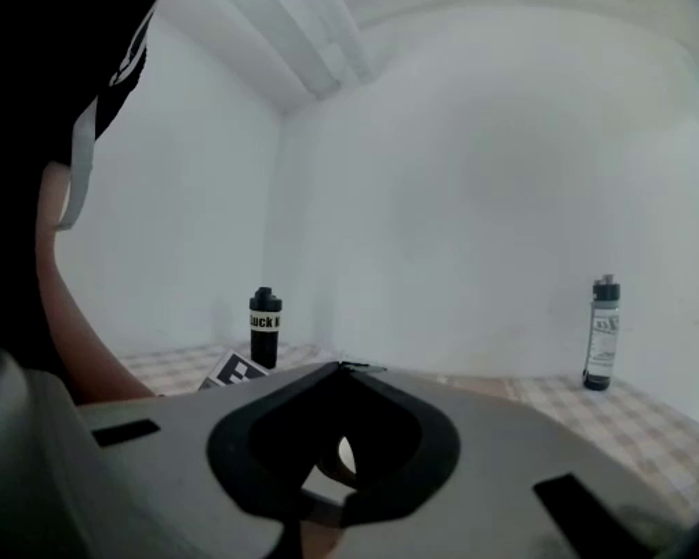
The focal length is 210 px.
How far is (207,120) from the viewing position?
1.738 feet

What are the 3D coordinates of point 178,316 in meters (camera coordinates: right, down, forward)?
(-0.536, 0.129, 0.539)

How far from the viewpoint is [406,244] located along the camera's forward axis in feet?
1.985

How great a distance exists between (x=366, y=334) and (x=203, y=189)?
0.732 metres

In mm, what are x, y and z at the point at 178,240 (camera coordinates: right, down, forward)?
(-534, -111, 525)

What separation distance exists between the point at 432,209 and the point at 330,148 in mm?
480

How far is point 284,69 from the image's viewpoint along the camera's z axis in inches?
24.63

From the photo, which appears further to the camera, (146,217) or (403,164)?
(403,164)

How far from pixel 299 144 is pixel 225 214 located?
0.461 meters

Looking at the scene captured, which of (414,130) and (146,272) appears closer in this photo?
(146,272)

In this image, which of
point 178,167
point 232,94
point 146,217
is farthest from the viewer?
point 232,94

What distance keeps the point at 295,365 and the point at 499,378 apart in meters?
0.550

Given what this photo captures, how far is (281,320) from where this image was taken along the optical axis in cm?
78.4

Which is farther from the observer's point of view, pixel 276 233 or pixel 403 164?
pixel 276 233

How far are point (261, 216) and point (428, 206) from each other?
2.189ft

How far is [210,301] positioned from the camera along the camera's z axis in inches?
25.33

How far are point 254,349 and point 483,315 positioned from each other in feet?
2.002

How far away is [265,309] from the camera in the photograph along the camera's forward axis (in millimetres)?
498

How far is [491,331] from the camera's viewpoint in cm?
50.0

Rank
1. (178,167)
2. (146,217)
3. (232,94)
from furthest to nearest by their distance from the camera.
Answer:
(232,94)
(178,167)
(146,217)

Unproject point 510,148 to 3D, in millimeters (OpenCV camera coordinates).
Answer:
(507, -390, 479)

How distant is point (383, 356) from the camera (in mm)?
616

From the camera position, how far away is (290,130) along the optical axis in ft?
2.741
